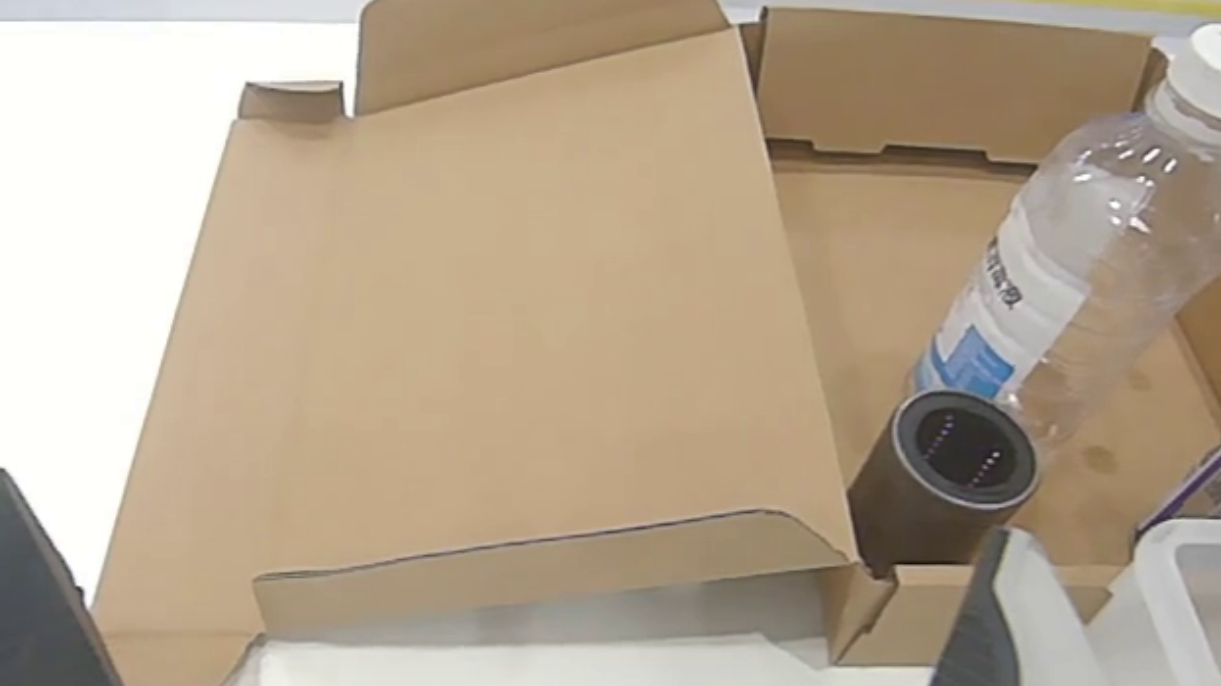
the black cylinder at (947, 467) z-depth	331 mm.
